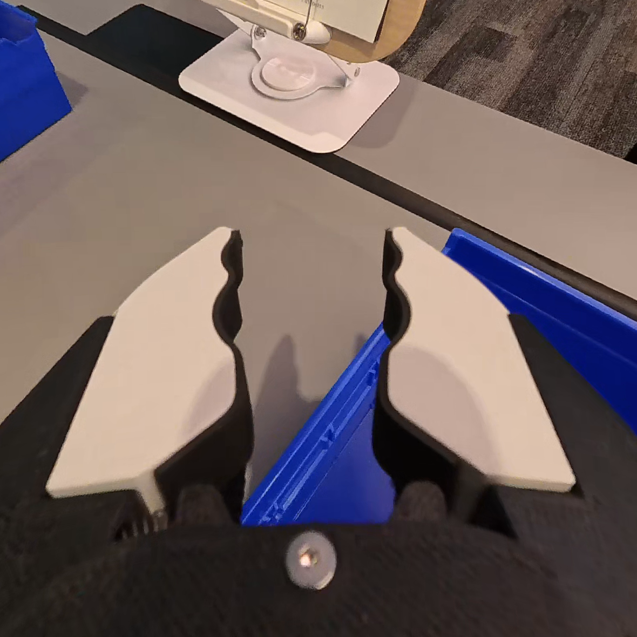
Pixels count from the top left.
- far object the surface at [272, 398] vs the surface at [133, 79]: surface at [133, 79]
- farther item, the surface at [592, 102] vs the surface at [288, 87]: surface at [592, 102]
- depth to the surface at [171, 255] (mm): 384
- the surface at [351, 291] range from camera (mm): 368
- distance from camera to the surface at [272, 461] (mm): 317
